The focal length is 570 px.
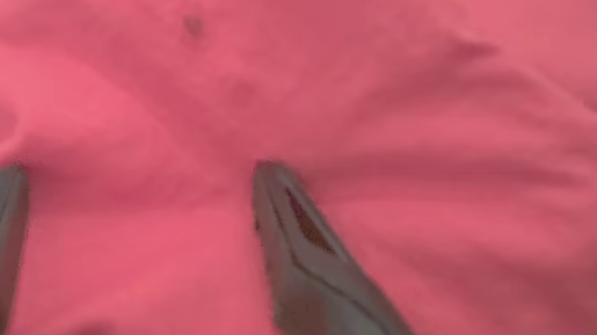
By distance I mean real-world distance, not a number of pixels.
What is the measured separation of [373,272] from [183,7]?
5.6 cm

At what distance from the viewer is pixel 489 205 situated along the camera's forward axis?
0.318 ft

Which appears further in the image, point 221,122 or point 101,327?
point 221,122

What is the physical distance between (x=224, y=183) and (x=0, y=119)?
1.67 inches

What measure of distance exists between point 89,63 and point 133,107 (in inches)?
0.47

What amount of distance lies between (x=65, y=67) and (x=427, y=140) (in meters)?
0.063

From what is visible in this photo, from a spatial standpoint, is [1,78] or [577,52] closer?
[1,78]

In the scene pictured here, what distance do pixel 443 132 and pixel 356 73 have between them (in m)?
0.017

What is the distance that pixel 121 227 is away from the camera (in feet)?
0.315

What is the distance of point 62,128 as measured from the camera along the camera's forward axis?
0.092 meters

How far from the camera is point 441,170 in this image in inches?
3.91

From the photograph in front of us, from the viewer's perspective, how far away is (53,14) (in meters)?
0.097

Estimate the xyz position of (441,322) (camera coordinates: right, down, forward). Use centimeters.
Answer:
(2.0, 2.2, 9.1)

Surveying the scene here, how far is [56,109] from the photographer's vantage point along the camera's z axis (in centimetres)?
9.3

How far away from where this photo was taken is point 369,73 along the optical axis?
0.332 ft

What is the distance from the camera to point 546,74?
4.26 inches

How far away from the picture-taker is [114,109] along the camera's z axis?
0.098 metres

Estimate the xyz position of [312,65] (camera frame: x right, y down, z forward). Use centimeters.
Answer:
(0.2, -1.8, 10.3)

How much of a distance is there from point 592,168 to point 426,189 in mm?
22

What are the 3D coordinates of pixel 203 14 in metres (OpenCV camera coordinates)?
(-0.017, -0.028, 0.103)
